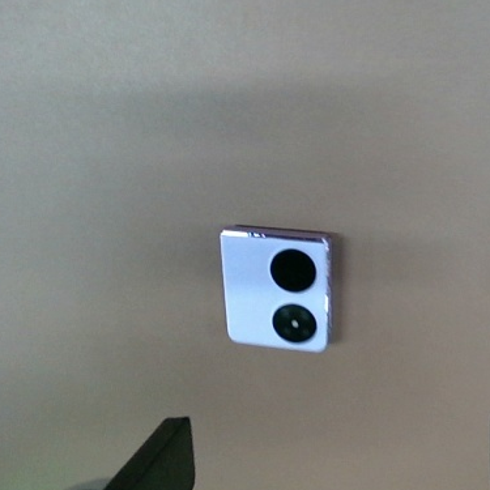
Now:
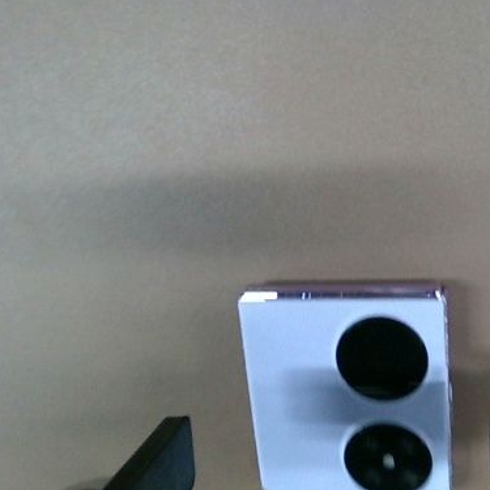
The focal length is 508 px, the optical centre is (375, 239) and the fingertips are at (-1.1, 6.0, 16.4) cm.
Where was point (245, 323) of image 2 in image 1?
[224, 247]
